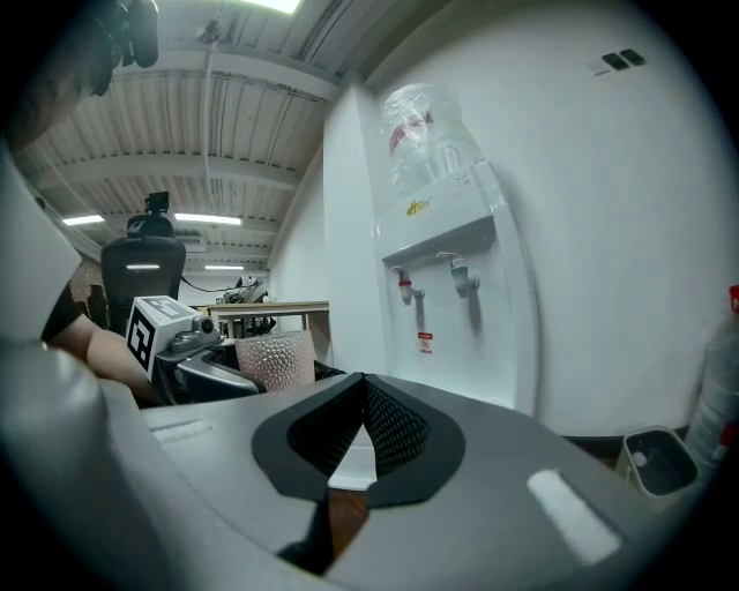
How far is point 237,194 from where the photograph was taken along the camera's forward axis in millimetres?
2570

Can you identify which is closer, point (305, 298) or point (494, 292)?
point (494, 292)

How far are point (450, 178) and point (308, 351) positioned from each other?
34.5cm

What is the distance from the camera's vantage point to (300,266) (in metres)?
2.457

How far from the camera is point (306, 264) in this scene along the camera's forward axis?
224.6cm

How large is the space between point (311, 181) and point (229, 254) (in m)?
3.924

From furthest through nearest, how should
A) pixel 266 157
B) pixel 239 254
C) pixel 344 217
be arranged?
pixel 239 254 → pixel 266 157 → pixel 344 217

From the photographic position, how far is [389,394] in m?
0.075

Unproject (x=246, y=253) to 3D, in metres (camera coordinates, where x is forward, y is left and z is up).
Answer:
(4.562, 3.586, 1.200)

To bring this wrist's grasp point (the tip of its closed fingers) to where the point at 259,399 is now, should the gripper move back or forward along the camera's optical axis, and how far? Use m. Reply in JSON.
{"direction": "back", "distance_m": 0.046}

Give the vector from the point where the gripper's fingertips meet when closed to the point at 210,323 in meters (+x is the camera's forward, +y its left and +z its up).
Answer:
(0.067, 0.187, 0.015)

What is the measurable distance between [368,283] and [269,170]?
2.740 metres

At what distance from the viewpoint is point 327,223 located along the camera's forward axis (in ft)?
3.738

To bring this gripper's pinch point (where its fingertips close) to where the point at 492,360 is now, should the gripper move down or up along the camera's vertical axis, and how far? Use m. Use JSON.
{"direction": "down", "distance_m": 0.058}

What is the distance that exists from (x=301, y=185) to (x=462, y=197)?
267.9 cm

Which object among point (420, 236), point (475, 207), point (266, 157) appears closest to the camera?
point (475, 207)

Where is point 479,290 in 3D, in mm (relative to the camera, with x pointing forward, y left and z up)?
(264, -191, 5)

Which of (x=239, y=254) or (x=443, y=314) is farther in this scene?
(x=239, y=254)

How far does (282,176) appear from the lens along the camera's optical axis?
2258mm

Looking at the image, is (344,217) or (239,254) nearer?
(344,217)

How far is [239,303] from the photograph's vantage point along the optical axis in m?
1.241

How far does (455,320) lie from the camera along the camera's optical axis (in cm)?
30.0

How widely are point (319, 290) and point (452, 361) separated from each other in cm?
178.2

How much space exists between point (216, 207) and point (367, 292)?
402.5 centimetres

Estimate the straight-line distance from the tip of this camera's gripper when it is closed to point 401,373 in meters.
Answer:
0.324

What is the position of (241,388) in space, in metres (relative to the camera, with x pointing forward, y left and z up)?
(0.108, 0.096, -0.074)

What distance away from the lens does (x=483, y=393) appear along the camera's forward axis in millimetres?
246
